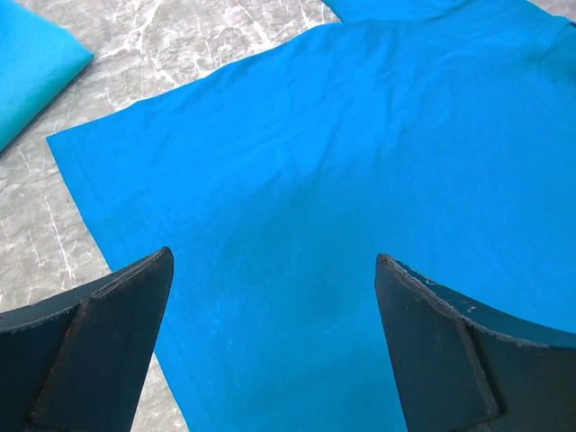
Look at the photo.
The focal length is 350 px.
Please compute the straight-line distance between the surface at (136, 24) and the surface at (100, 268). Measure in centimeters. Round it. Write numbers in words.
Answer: twenty-nine centimetres
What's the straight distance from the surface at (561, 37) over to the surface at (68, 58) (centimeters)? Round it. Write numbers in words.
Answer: fifty-nine centimetres
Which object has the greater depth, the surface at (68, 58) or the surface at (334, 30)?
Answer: the surface at (334, 30)
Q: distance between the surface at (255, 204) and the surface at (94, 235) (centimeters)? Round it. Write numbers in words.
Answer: sixteen centimetres
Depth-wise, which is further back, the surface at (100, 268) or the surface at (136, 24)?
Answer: the surface at (136, 24)
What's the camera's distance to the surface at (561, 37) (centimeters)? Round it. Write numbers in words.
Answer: forty-four centimetres
